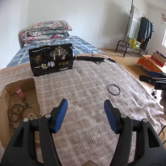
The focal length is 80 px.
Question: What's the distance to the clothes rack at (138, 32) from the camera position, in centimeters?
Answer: 142.9 cm

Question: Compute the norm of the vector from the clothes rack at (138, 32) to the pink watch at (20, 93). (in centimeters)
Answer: 259.1 cm

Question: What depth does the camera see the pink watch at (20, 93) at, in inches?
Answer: 8.4 in

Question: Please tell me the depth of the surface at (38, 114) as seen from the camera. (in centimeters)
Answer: 22.6 cm

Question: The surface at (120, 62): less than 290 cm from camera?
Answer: yes

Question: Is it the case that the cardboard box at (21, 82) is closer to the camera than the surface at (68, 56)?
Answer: yes

